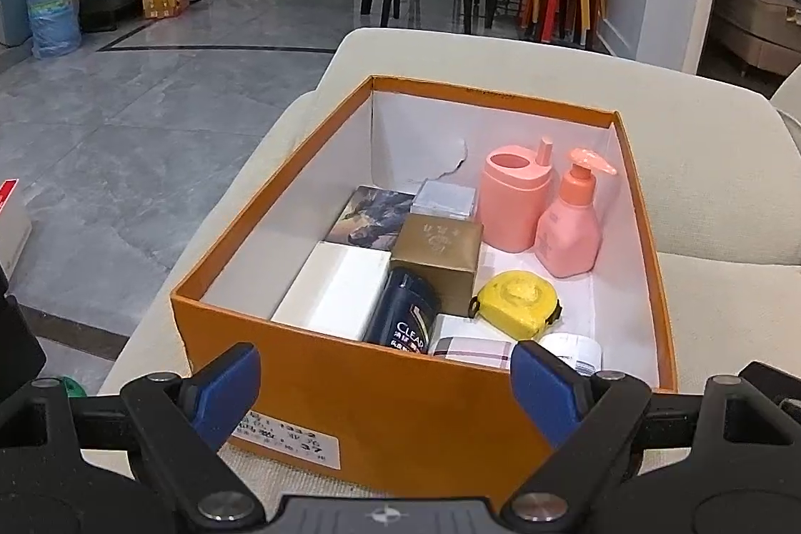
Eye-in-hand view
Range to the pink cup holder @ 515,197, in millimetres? about 388 mm
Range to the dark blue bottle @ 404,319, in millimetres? about 312 mm
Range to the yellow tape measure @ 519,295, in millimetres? about 341 mm
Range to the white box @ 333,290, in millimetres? about 338 mm
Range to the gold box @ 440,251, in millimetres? about 347 mm
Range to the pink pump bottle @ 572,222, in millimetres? about 371 mm
